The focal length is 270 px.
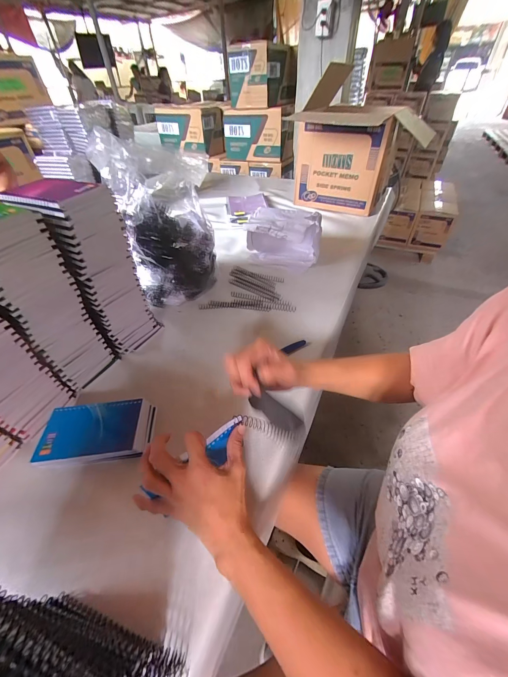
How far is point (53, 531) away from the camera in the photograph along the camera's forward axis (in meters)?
0.328

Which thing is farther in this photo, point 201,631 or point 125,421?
point 125,421

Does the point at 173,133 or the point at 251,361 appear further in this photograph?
the point at 173,133

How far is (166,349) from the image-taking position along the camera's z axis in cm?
55.2

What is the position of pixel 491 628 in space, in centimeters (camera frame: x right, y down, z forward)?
(12.6, 15.4, 14.3)

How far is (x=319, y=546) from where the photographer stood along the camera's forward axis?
1.517 ft

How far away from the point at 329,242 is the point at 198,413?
630mm

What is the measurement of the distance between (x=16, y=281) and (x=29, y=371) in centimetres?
13.1

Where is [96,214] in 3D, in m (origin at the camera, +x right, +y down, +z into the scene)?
(-0.223, -0.175, 0.382)

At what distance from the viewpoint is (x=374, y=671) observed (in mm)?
211

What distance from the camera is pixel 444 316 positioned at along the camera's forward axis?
5.438 feet

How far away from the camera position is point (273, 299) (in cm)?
63.5

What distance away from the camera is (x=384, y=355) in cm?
40.0

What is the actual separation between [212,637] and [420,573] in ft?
0.705

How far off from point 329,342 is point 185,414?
0.313 metres

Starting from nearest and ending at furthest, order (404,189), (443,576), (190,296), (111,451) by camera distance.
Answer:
(443,576) < (111,451) < (190,296) < (404,189)

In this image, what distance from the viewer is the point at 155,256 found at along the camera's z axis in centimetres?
52.3

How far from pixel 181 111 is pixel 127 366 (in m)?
1.962

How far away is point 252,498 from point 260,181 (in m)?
1.355

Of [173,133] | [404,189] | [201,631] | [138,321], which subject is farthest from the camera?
[404,189]

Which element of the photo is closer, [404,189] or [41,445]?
[41,445]

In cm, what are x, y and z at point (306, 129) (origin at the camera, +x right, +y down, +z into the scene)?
(16.9, -67.6, 87.3)

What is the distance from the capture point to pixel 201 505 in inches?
10.86
